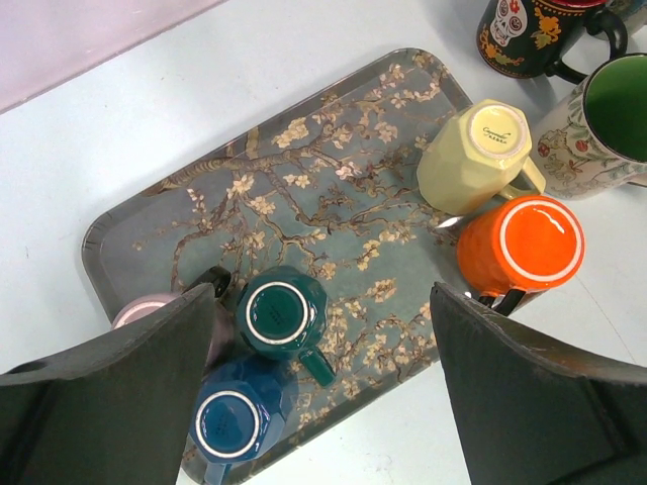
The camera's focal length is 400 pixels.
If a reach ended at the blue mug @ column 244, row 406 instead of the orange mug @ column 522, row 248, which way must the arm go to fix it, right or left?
right

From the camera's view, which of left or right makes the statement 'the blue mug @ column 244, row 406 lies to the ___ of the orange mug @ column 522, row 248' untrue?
right

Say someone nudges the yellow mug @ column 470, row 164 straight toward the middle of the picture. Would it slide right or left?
left

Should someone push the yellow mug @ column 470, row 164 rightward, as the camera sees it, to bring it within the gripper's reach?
no

